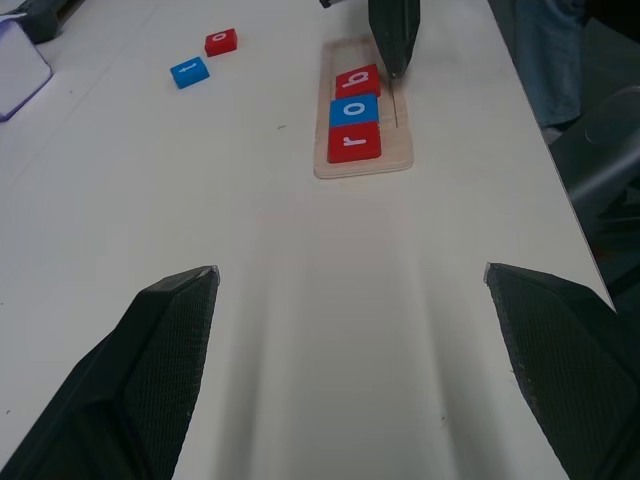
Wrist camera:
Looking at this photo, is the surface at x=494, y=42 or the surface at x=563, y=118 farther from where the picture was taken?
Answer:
The surface at x=563, y=118.
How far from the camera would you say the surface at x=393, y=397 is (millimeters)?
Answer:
172 millimetres.
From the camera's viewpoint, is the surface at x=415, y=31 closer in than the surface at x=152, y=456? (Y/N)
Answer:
N.
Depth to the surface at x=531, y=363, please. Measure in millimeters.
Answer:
83 millimetres.
